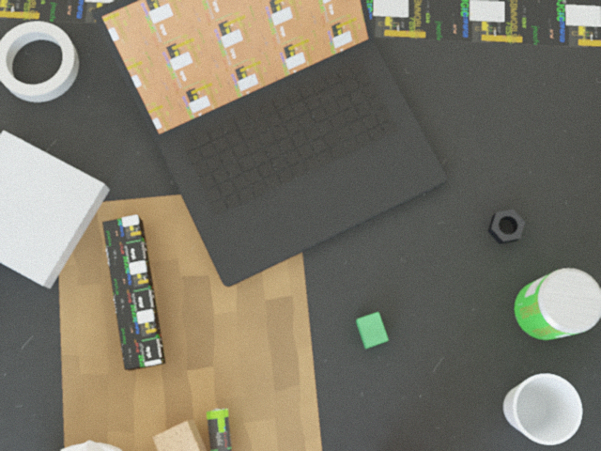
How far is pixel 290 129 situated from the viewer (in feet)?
3.433

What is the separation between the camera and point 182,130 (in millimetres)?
1046

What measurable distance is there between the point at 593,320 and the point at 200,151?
0.525m

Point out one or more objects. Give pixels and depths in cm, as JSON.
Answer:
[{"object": "block", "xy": [372, 330], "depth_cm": 98.3}, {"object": "cup", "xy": [544, 409], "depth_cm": 98.1}]

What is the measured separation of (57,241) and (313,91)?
1.253 feet

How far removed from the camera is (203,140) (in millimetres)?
1043

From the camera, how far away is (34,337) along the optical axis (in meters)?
1.001

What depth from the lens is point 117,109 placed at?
1066 mm

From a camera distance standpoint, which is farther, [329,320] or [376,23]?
[376,23]

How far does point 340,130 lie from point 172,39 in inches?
9.65

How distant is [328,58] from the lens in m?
1.062

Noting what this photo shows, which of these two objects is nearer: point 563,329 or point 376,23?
point 563,329

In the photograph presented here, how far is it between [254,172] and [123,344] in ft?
0.892

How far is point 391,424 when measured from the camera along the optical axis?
980 millimetres

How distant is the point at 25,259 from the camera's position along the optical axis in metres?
0.990

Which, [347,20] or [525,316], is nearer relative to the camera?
[525,316]

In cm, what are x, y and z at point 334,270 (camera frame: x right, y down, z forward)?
(4.4, 5.7, 102.1)

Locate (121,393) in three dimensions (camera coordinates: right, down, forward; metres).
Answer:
(-0.222, 0.208, 0.986)
